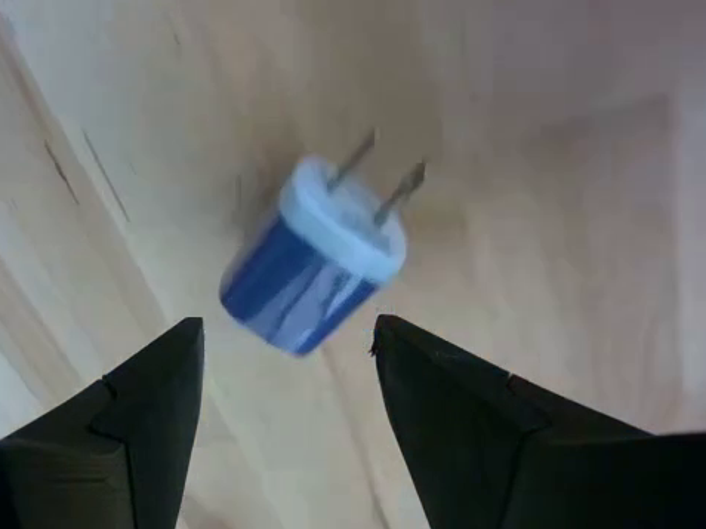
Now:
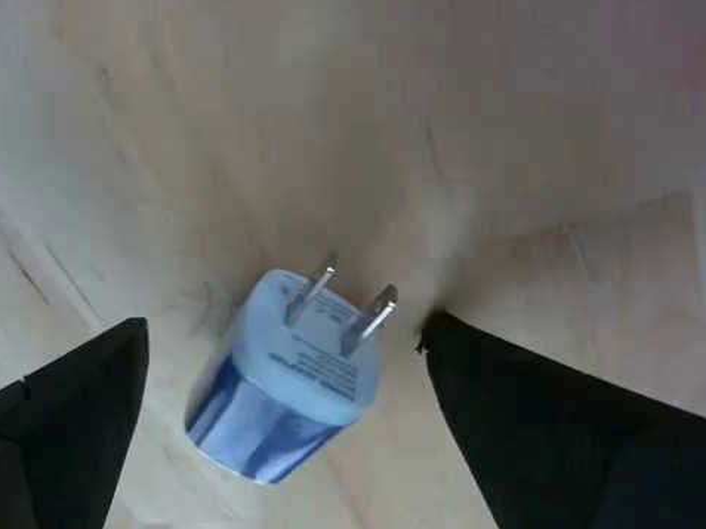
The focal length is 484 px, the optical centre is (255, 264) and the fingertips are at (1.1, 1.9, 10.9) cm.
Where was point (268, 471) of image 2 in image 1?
[298, 340]
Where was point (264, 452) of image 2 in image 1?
[297, 317]
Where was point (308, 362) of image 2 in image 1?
[350, 223]
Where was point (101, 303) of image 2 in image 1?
[128, 195]
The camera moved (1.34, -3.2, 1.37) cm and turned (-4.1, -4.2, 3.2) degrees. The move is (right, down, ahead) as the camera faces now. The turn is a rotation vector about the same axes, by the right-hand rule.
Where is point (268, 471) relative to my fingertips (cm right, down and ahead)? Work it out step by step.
In image 1: (298, 340)
Lens distortion: small
Without the rotation = (298, 340) rotated by (4.1, 4.2, -3.2) degrees = (337, 302)
Parallax in y = 302 - 471 = -169 px
Pixels from centre = 302 - 264 = 38 px
Depth = (focal length * move down - pixels from centre * move ahead) / parallax = (484 * (-3.2) - 38 * 1.37) / (-169) = (-1548.8 - 52.06) / (-169) = -1600.86 / (-169) = 9.5 cm
Right of the camera = (x - centre x) * depth / focal length = (268 - 255) * 9.5 / 484 = 0.3 cm
Down from the camera = (y - centre y) * depth / focal length = (471 - 264) * 9.5 / 484 = 4.1 cm
Offset = (right, down, depth) - fingertips = (0.3, 4.1, 9.5) - (1.1, 1.9, 10.9) = (-0.8, 2.2, -1.4) cm
Is that point where the fingertips would close? maybe
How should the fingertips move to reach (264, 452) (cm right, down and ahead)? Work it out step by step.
In image 1: (297, 317)
Lens distortion: small
Without the rotation = (297, 317) rotated by (4.1, 4.2, -3.2) degrees = (335, 279)
Parallax in y = 279 - 452 = -173 px
Pixels from centre = 279 - 264 = 15 px
Depth = (focal length * move down - pixels from centre * move ahead) / parallax = (484 * (-3.2) - 15 * 1.37) / (-173) = (-1548.8 - 20.55) / (-173) = -1569.35 / (-173) = 9.1 cm
Right of the camera = (x - centre x) * depth / focal length = (264 - 255) * 9.1 / 484 = 0.2 cm
Down from the camera = (y - centre y) * depth / focal length = (452 - 264) * 9.1 / 484 = 3.5 cm
Offset = (right, down, depth) - fingertips = (0.2, 3.5, 9.1) - (1.1, 1.9, 10.9) = (-0.9, 1.6, -1.8) cm
Is that point where the fingertips would close? yes
